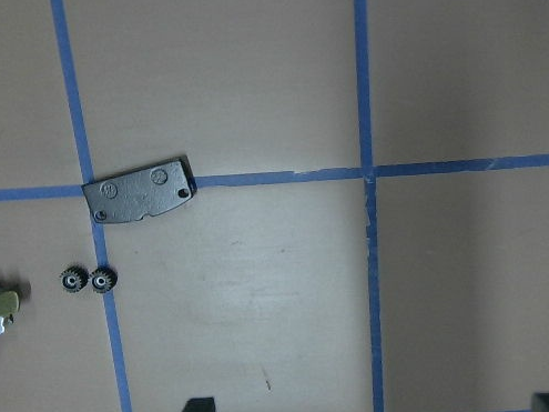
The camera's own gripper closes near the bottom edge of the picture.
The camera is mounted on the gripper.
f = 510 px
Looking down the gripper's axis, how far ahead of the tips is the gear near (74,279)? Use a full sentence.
To be level with the gear near (74,279), the gripper must still advance 0.292 m.
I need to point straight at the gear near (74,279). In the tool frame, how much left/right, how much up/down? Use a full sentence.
In gripper coordinates, pointing the fingers straight at the gear near (74,279) calls for a shift of 0.241 m to the left and 0.028 m down.
